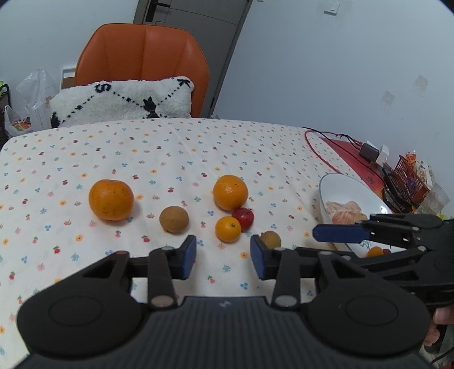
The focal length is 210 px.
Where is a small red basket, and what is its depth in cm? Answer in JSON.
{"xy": [405, 182], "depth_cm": 57.4}
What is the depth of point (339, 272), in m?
0.09
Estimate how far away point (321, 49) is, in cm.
91.2
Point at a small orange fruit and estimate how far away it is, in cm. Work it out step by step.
Location: (227, 230)
Edge pixels: (215, 229), (241, 229)
Size in the image = 241 - 215 = 26 px
True size ≈ 2.5 cm
Distance from the camera = focal length * true size / size in the image = 210 * 2.5 / 26 = 20.2 cm
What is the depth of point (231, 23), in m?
1.39
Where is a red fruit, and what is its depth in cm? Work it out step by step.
Location: (243, 214)
Edge pixels: (238, 208), (250, 226)
Size in the image = sqrt((250 - 238)^2 + (226 - 208)^2) = 22 px
True size ≈ 2.3 cm
Distance from the camera = focal length * true size / size in the image = 210 * 2.3 / 22 = 22.0 cm
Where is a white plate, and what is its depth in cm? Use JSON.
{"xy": [336, 187], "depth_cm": 31.5}
